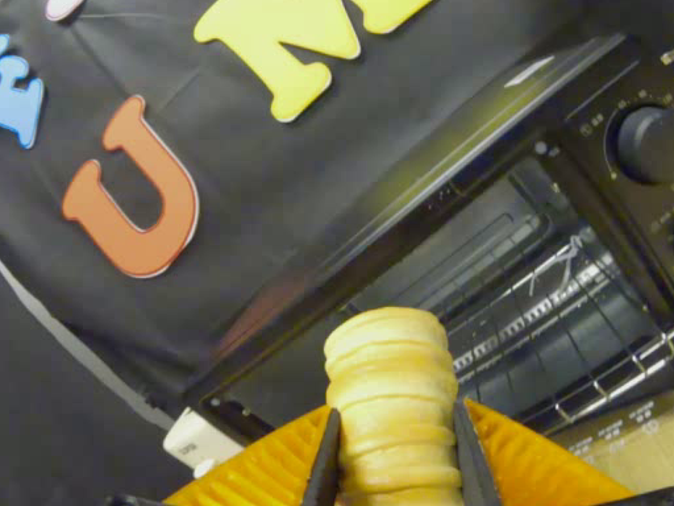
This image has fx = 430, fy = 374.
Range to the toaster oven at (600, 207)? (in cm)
15
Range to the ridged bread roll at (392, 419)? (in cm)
12
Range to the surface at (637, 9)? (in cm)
41
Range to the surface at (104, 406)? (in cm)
76
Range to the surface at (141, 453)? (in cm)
74
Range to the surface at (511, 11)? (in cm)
47
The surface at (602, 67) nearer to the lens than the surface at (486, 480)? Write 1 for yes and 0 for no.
0
